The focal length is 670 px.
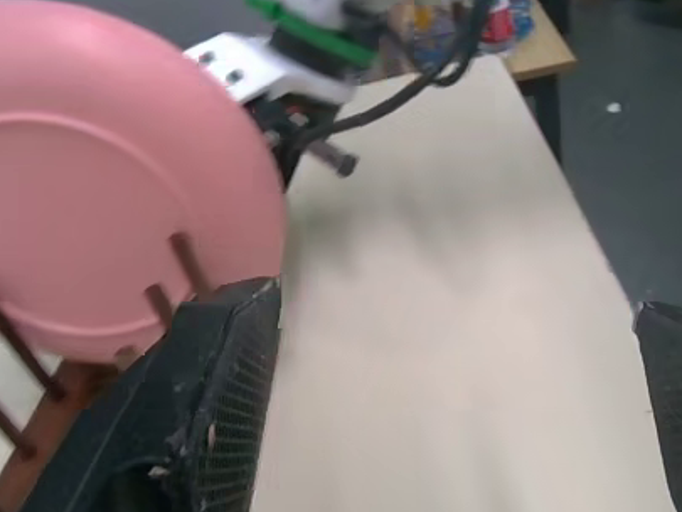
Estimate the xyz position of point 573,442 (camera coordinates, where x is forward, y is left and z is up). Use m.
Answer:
(0.264, -0.096, -0.077)

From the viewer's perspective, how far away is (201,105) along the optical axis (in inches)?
10.52

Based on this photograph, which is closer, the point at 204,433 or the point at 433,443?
the point at 204,433

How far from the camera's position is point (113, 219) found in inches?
11.19

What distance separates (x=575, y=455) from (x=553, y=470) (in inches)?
0.45

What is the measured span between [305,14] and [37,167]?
14.5 centimetres

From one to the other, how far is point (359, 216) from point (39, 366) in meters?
0.22

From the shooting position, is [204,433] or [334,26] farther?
[334,26]

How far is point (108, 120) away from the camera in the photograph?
261 mm

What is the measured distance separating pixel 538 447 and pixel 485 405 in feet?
0.11

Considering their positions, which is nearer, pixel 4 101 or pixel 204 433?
pixel 204 433

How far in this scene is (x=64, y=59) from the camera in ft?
0.83

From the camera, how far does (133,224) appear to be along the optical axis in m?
0.28

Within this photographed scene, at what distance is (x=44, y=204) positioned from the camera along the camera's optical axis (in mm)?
282

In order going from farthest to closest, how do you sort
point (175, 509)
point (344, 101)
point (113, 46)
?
point (344, 101)
point (113, 46)
point (175, 509)

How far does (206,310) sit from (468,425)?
0.748 ft

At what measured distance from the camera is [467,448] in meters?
0.28

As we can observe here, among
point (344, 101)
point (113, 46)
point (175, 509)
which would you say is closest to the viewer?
point (175, 509)

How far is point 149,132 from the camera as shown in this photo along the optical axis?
0.26 metres

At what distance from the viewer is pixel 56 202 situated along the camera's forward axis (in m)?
0.28

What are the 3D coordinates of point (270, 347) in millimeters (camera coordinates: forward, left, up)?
(95, 10, -13)

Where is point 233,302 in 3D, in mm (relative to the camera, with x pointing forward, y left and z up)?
(86, 14, -6)

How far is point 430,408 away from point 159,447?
0.832ft
